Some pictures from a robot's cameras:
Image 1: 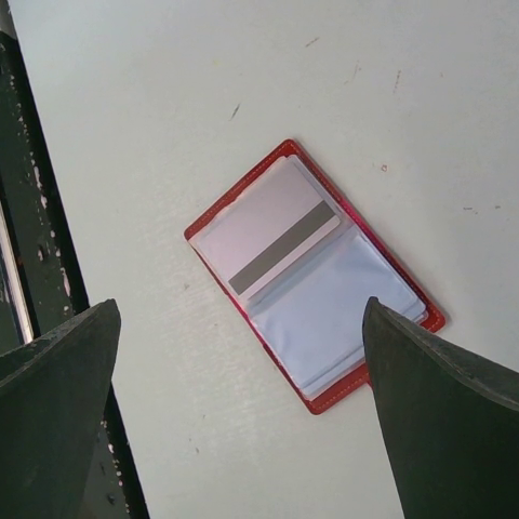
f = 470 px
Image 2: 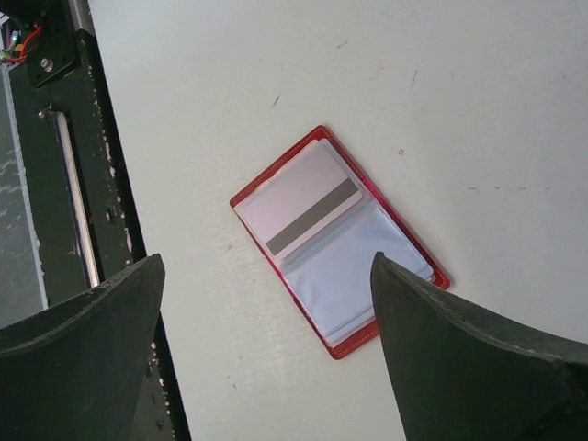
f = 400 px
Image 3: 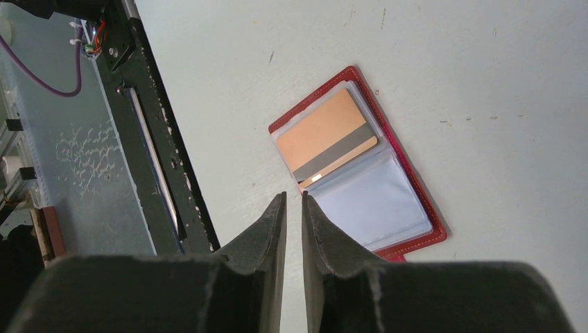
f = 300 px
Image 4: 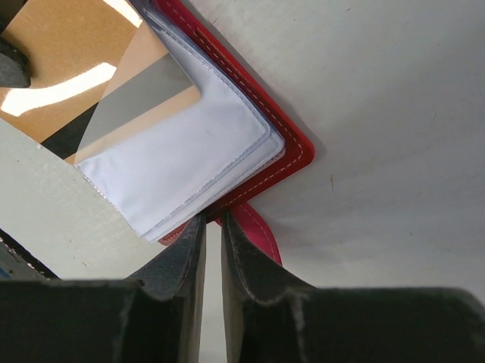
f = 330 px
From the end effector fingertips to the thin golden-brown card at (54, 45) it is 3.6 inches.
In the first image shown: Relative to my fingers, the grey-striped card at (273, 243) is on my right.
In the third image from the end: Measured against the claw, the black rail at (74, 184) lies left.
